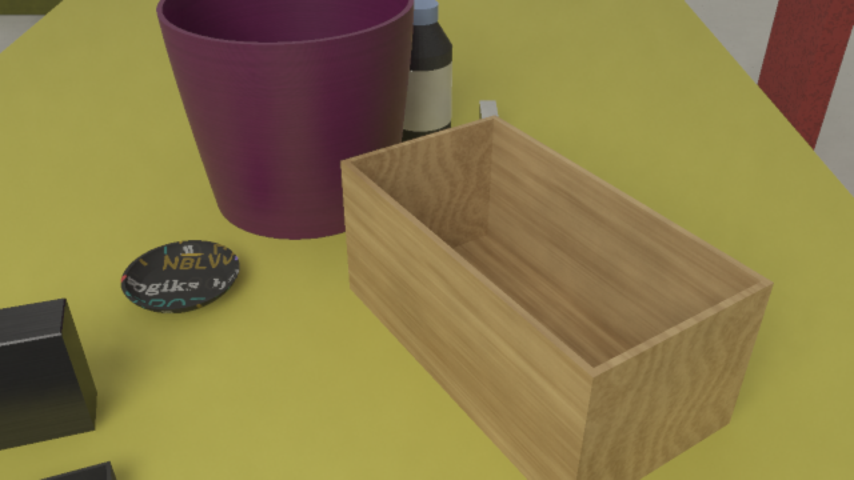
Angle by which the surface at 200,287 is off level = 0 degrees
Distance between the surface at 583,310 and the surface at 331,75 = 21.7 centimetres
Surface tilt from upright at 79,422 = 0 degrees
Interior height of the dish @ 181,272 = 0.9 centimetres
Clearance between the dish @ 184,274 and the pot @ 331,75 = 3.2 centimetres
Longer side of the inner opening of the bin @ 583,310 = 20.9 centimetres
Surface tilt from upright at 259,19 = 5 degrees
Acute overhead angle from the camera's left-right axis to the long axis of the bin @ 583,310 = 57 degrees
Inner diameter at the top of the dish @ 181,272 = 7.0 centimetres
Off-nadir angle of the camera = 55 degrees
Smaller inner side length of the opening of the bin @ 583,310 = 10.7 centimetres
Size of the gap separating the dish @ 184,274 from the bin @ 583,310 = 7.3 centimetres
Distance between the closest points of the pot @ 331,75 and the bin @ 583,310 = 4.8 centimetres
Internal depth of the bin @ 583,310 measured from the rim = 9.2 centimetres
